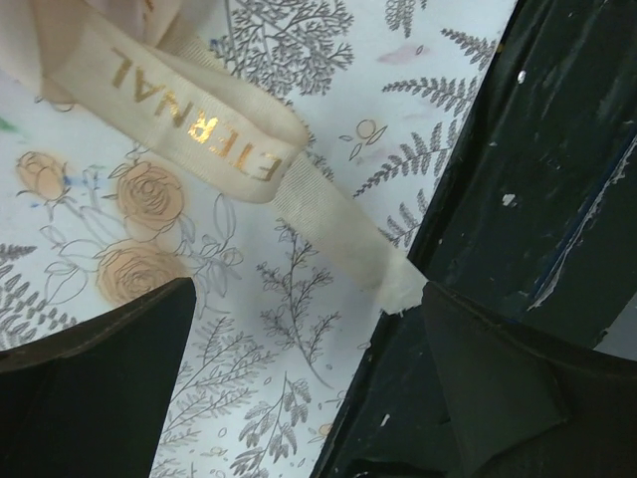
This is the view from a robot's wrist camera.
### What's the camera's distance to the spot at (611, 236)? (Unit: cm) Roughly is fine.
I'd estimate 19 cm.

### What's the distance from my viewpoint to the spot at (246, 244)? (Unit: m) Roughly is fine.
That's 0.17 m.

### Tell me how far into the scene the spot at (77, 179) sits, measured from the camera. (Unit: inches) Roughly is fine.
Depth: 6 in.

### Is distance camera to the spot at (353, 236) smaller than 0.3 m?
yes

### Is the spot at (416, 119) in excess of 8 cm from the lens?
yes

